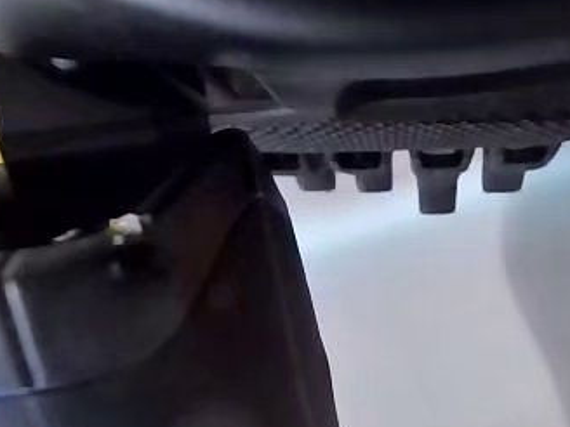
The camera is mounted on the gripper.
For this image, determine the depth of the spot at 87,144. The depth is 2.6 in.
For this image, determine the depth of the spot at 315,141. The depth is 3.2 in.
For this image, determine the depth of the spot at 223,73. The depth is 2.6 in.
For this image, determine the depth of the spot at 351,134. The depth is 3.0 in.
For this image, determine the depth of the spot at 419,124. The depth is 2.9 in.
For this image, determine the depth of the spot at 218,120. The depth is 2.8 in.
